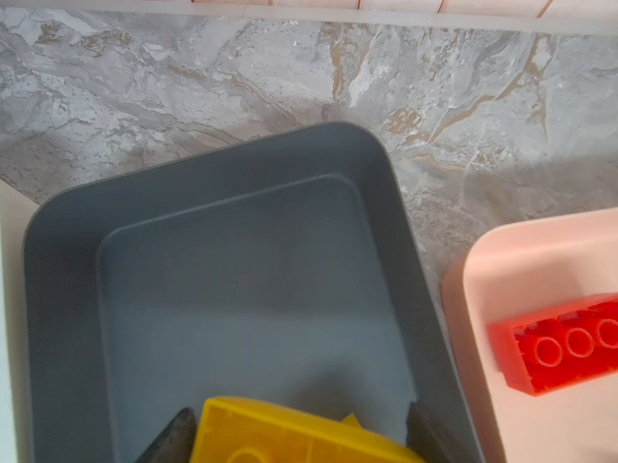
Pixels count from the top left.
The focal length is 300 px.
**Quick check: is the end effector to the right of the dark grey tray seen at 252,276?
[A] No
[B] Yes**
B

**In relation to the pink tray seen at 531,261, is the dark grey tray seen at 252,276 right or left in the image?
[A] right
[B] left**
B

